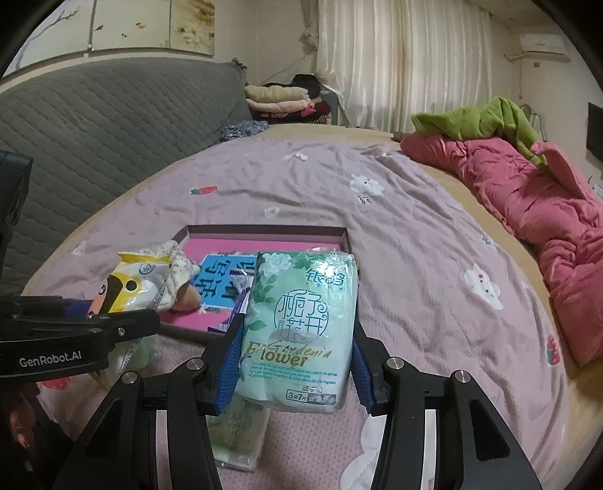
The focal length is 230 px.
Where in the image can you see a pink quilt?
(547,211)

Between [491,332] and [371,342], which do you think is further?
[491,332]

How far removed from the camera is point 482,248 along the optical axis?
1.224ft

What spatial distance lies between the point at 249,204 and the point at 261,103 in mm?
1550

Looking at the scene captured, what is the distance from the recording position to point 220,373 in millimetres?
73

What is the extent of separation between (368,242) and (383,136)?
4.089ft

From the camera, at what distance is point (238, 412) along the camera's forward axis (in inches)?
6.64

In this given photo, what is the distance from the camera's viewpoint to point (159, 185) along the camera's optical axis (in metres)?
0.630

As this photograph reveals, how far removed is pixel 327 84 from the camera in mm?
2105

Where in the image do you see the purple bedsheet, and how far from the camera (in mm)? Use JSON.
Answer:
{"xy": [414, 264], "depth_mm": 339}

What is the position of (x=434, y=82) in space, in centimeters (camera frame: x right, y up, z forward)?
(156.9, 201.5, 174.0)

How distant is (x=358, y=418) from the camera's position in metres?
0.174

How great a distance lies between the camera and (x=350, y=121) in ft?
7.724

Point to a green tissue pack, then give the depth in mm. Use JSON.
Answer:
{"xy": [301, 328], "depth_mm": 97}

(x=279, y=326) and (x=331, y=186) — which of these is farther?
(x=331, y=186)

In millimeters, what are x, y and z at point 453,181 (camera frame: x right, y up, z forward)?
(592, 292, 704)

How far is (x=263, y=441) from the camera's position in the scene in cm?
15.3

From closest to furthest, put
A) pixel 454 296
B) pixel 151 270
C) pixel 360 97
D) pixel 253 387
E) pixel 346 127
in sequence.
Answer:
pixel 253 387 → pixel 151 270 → pixel 454 296 → pixel 346 127 → pixel 360 97

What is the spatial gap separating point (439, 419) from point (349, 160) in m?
0.796

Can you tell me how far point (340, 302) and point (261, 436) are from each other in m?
0.150
